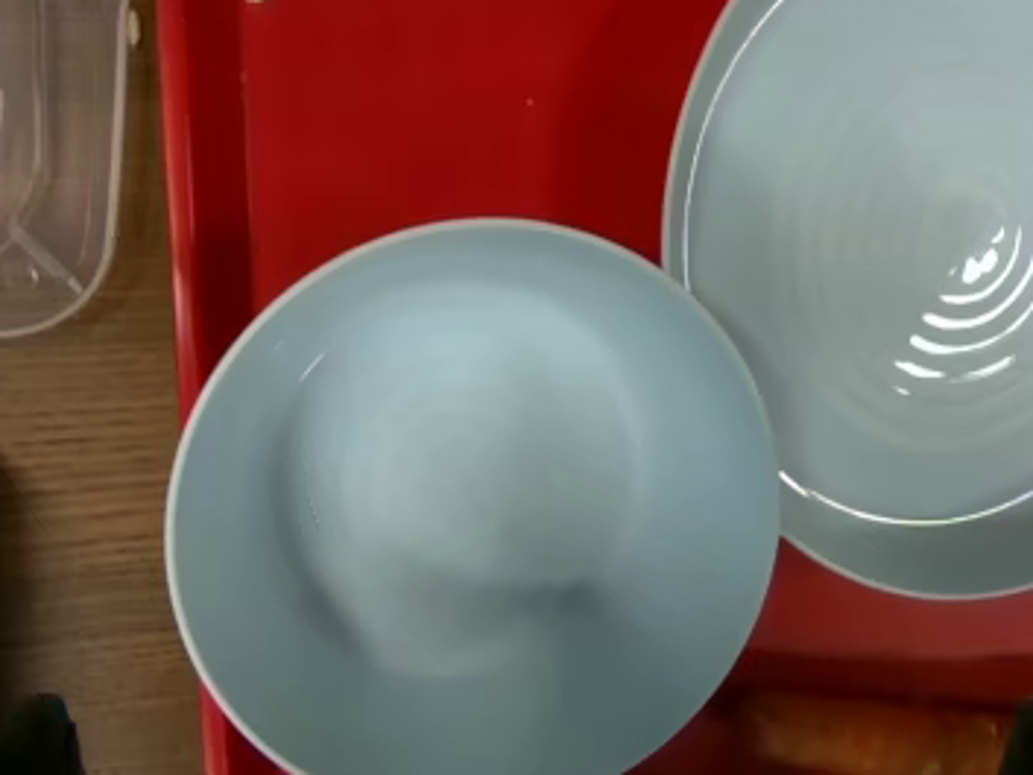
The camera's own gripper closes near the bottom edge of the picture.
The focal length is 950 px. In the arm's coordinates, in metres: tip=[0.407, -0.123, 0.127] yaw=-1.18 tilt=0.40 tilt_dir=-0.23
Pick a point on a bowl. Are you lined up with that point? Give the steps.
Bowl: pixel (472, 524)
Going straight down, the gripper lands at: (408, 477)
Gap right in the picture ≈ 0.015 m
Gap up in the picture ≈ -0.013 m
Picture right, in the arm's axes = (cos(yaw), sin(yaw)) = (cos(-1.18), sin(-1.18)) = (0.381, -0.925)
Picture up, in the arm's axes = (-sin(yaw), cos(yaw)) = (0.925, 0.381)
Move = gap right · picture right + gap up · picture up = 0.015 · (0.381, -0.925) + (-0.013) · (0.925, 0.381) = (-0.006, -0.019) m
Goal = tip + move = (0.407, -0.123) + (-0.006, -0.019) = (0.401, -0.142) m
Length of the move = √((-0.006)² + (-0.019)²) = 0.01992 m
Lined up (within 0.02 m)? 0.01992 < 0.02, so yes
